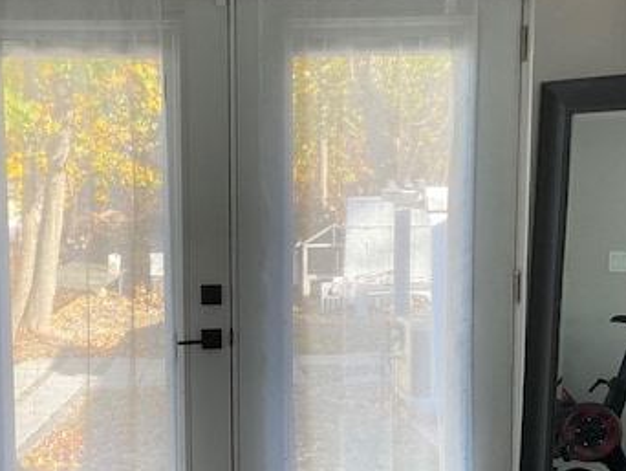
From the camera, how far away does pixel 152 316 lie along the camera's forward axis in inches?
96.7

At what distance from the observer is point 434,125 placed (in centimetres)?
256

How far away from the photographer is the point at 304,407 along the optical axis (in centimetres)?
254

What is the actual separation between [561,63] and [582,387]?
1097mm

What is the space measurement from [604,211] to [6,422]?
2.14 m

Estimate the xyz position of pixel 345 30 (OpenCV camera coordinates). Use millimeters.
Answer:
(98, -678, 2529)

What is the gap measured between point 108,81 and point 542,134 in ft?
4.79

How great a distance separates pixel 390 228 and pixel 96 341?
1.09m

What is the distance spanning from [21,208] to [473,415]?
1.73m

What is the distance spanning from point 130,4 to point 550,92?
1418 mm

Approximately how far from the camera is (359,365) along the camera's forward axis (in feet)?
8.34

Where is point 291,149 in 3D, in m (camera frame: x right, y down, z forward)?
(-0.08, -0.29, 2.51)

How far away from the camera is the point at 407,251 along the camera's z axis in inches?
100

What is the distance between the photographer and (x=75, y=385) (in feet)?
7.95

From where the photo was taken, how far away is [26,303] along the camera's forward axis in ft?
7.90

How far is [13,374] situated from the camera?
7.92ft

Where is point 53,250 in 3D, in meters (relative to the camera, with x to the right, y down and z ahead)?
(-0.88, 0.05, 2.41)

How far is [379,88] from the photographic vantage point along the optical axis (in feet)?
8.30
